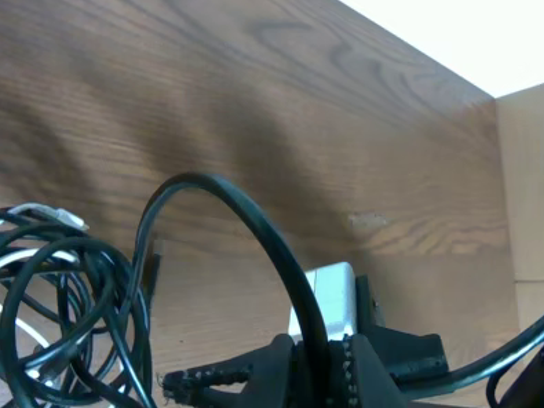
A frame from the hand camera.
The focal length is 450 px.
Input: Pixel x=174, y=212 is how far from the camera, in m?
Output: 0.405 m
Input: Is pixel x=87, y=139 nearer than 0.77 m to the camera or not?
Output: yes
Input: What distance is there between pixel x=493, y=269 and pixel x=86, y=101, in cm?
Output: 77.0 cm
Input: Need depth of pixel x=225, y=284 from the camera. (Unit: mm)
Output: 429 mm
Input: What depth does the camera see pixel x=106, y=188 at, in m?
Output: 0.371 m
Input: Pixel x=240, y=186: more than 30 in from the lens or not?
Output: no
